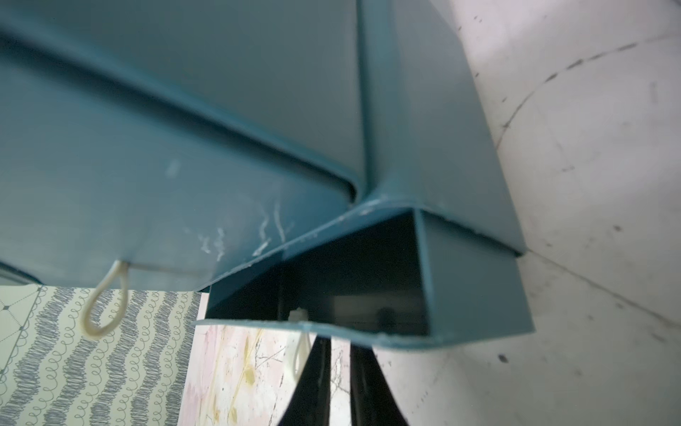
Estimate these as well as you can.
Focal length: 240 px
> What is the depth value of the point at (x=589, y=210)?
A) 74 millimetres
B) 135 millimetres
A) 74 millimetres
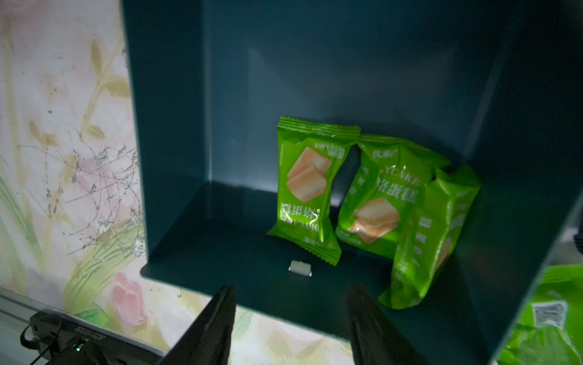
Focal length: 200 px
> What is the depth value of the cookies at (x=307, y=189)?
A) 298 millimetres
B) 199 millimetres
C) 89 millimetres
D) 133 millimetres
D) 133 millimetres
